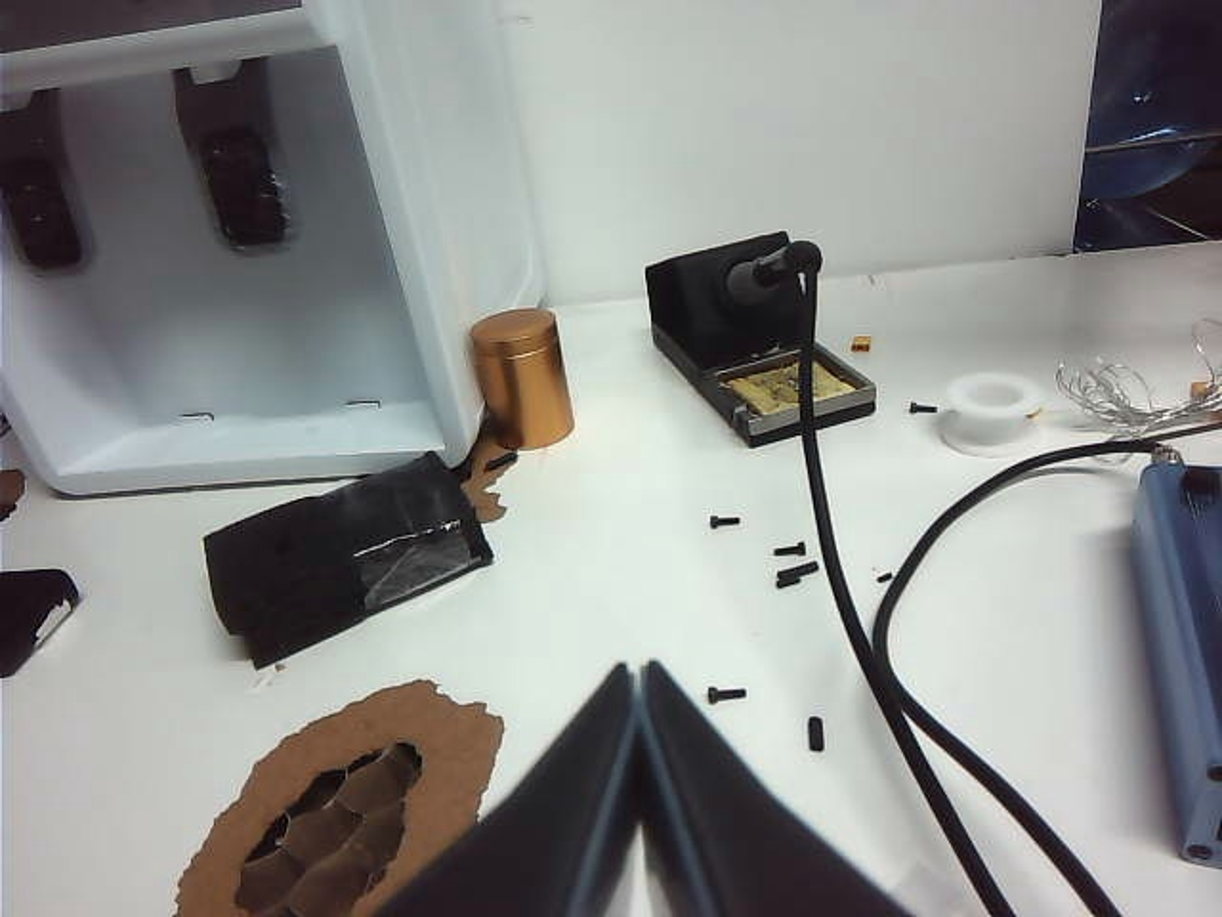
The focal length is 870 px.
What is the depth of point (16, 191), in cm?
39.8
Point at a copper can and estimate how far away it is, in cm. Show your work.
Position in the image: (520, 375)
Opposite edges: (509, 312), (534, 450)
Size in pixels = √((534 − 509)² + (450 − 312)²) = 140 px
Physical size ≈ 7.5 cm
Distance from the camera = focal length × physical size / size in pixels = 870 × 7.5 / 140 = 46.6 cm
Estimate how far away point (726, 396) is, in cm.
46.7
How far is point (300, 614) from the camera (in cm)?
35.4
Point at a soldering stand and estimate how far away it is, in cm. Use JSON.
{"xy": [755, 344], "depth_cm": 51.2}
